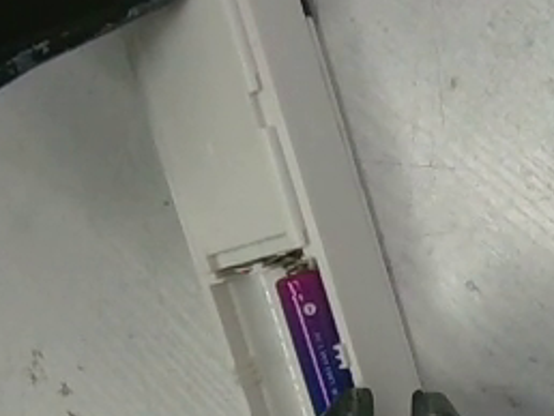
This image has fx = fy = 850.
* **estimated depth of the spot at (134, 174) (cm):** 20
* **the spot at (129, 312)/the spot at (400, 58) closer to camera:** spot at (400, 58)
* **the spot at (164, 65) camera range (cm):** 16
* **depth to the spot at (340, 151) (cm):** 16
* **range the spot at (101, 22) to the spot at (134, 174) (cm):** 6
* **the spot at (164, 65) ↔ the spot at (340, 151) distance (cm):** 3
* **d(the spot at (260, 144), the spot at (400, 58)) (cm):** 3
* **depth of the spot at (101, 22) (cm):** 14
